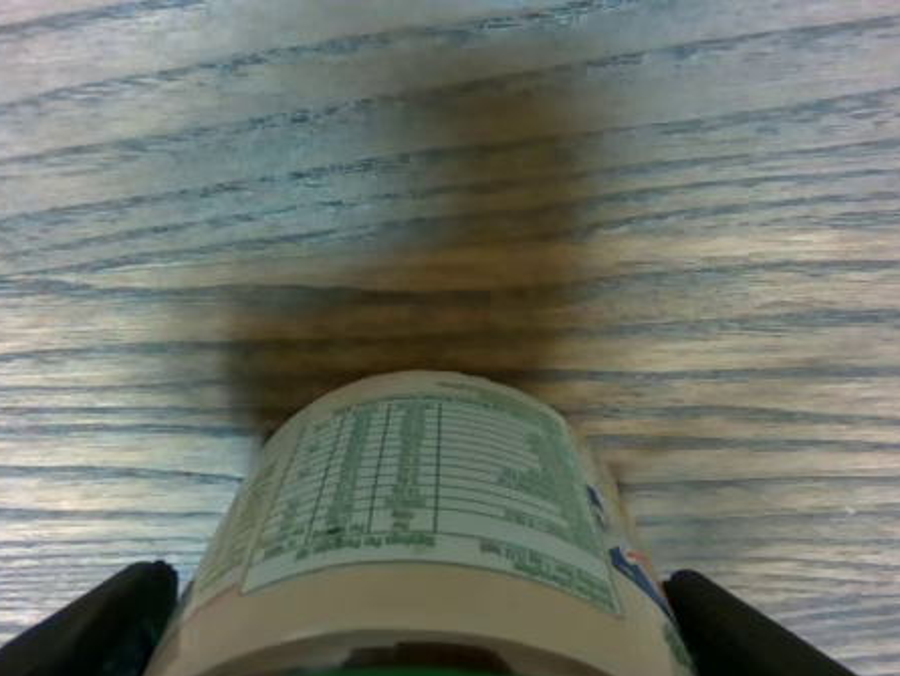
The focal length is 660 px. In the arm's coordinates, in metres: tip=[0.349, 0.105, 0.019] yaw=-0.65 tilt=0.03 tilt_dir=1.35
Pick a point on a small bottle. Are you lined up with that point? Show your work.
Small bottle: at (414, 485)
Where the gripper would land: (422, 499)
Error right in the image ≈ -0.001 m
Error up in the image ≈ 0.026 m
Image right, in the arm's axes = (cos(yaw), sin(yaw)) = (cos(-0.65), sin(-0.65)) = (0.796, -0.605)
Image up, in the arm's axes = (-sin(yaw), cos(yaw)) = (0.605, 0.796)
Move = error right × image right + error up × image up = -0.001 × (0.796, -0.605) + 0.026 × (0.605, 0.796) = (0.015, 0.021) m
Goal = tip + move = (0.349, 0.105) + (0.015, 0.021) = (0.364, 0.126) m
Length of the move = √(0.015² + 0.021²) = 0.026 m
Lined up (within 0.02 m)? 0.026 ≥ 0.02, so no
